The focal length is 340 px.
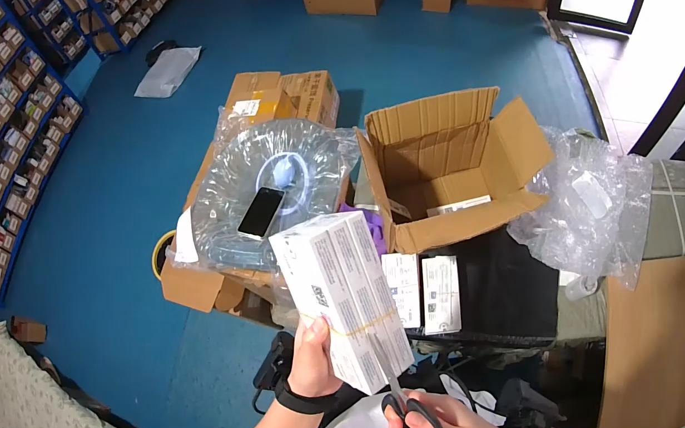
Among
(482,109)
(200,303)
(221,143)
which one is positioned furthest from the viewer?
(200,303)

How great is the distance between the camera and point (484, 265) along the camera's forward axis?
0.717 m

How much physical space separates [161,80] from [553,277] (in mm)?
2568

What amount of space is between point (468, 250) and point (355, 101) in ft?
4.996

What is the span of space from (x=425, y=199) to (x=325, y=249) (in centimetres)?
58.9

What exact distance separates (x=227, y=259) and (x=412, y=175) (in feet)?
1.489

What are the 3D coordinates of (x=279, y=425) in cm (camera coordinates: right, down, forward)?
(-6.8, 25.2, 34.0)

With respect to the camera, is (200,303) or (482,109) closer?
(482,109)

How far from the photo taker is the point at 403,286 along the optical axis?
2.230ft

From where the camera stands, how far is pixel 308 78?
1.425 m

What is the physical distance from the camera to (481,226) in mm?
516

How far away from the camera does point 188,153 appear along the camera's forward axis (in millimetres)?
2017

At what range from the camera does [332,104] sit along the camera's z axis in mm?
1480

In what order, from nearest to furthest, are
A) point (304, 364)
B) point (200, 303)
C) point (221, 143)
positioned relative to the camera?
point (304, 364) → point (221, 143) → point (200, 303)

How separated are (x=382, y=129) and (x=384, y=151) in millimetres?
73

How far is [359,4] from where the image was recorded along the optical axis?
2111 mm

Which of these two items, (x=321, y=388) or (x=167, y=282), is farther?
(x=167, y=282)

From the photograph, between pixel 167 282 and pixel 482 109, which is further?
pixel 167 282

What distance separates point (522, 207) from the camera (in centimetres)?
50.7

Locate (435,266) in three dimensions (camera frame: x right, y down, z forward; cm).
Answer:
(19.2, 11.2, 69.0)

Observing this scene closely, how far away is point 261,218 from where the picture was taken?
800 mm

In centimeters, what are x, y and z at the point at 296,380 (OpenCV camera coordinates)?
(-4.3, 16.9, 31.2)

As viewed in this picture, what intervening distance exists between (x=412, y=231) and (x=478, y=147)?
33.2 centimetres
